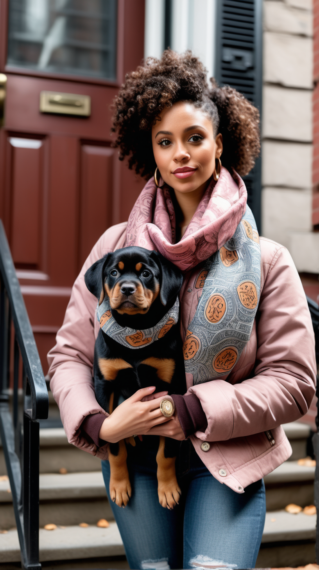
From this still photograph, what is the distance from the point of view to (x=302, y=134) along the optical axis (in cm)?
325

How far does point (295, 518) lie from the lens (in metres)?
2.47

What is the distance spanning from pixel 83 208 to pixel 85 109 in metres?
0.62

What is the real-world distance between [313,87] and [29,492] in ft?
9.67

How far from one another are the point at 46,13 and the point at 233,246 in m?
2.61

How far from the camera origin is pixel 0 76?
9.61 feet

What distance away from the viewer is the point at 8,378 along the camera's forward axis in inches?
106

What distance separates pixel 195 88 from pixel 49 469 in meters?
1.98

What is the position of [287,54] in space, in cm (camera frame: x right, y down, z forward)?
(83, -150, 322)

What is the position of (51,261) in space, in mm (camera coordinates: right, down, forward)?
(-663, -143, 3039)

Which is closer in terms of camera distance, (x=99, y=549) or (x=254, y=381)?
(x=254, y=381)

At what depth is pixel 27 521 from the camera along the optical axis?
1.83 metres

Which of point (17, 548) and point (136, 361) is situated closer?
point (136, 361)

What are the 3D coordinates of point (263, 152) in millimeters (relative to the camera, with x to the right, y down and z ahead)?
(669, -856, 3195)

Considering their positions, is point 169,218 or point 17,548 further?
point 17,548

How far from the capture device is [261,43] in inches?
123

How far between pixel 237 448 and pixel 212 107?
984 millimetres

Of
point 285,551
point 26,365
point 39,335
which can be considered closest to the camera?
point 26,365

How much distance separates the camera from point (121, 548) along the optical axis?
2166 mm

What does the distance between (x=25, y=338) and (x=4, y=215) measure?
4.18 feet

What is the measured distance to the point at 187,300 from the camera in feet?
4.40

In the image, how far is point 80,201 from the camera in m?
3.14

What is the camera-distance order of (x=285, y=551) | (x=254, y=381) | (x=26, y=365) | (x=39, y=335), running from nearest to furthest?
(x=254, y=381)
(x=26, y=365)
(x=285, y=551)
(x=39, y=335)
